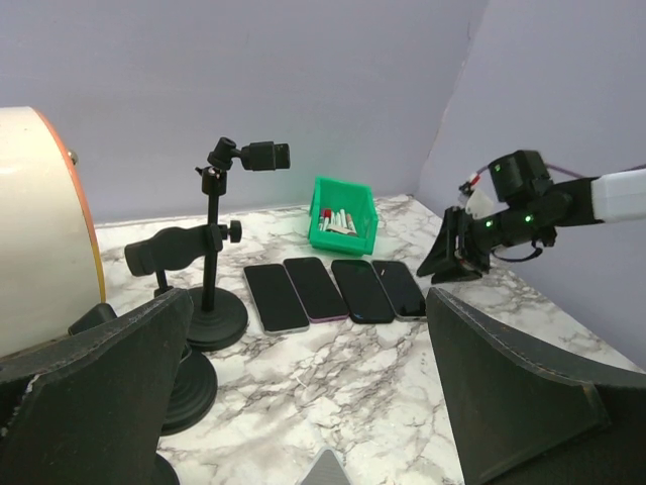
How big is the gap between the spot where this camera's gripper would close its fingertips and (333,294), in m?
0.499

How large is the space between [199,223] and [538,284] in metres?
0.709

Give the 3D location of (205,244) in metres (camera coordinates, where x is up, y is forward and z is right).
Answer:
(0.003, 0.352, -0.108)

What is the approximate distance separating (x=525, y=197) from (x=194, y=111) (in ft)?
1.734

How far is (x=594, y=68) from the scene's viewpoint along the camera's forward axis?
70.2cm

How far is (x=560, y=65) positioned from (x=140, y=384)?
894 mm

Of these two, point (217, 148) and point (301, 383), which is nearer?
point (217, 148)

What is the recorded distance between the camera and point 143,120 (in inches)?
24.31

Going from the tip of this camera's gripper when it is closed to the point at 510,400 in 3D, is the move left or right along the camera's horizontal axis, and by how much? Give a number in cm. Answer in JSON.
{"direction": "right", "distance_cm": 4.5}

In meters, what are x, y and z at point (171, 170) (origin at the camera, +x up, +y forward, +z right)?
(0.135, 0.690, -0.272)

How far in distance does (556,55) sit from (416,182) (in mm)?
426

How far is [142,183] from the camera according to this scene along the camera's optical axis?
26.65 inches

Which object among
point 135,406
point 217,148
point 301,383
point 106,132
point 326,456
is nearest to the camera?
point 135,406

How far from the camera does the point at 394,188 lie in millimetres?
1039

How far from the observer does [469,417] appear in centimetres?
10.6

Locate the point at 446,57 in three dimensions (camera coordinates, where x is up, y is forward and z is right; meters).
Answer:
(0.422, 0.871, 0.267)

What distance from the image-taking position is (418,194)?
1090 millimetres

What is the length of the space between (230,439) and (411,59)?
77.4cm

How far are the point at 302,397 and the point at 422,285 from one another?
344mm

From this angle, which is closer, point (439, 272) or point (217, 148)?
point (217, 148)

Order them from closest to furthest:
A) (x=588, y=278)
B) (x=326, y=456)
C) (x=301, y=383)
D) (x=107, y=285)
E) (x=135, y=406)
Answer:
(x=135, y=406) → (x=326, y=456) → (x=301, y=383) → (x=107, y=285) → (x=588, y=278)

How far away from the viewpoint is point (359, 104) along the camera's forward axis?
82.2 cm

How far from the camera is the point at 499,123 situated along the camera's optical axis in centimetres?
86.6

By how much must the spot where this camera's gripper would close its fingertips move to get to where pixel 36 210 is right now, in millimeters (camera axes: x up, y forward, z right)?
(50, 180, -237)

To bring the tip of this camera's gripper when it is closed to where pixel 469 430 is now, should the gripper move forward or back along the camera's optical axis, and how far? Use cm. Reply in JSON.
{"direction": "back", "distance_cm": 4.3}

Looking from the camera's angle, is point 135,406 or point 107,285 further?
point 107,285

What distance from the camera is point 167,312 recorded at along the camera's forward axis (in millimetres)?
128
